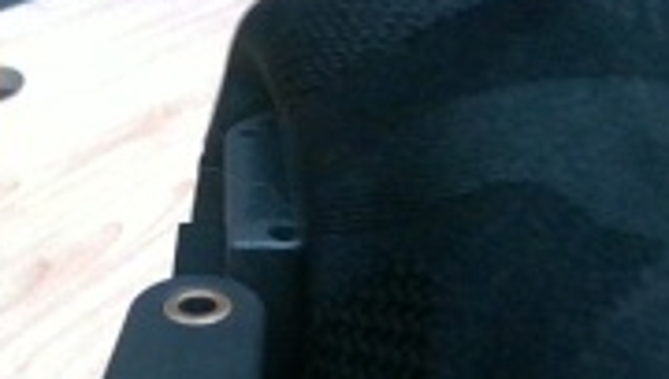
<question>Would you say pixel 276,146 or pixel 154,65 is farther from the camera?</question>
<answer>Pixel 154,65 lies farther out.</answer>
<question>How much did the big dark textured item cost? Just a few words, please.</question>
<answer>Can't tell from the photo.</answer>
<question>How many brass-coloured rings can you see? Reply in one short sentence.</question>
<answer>I can see one brass-coloured ring.</answer>
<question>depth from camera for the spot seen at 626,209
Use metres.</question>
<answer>Looks like 0.065 m.</answer>
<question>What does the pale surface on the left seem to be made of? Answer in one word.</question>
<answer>Wood</answer>
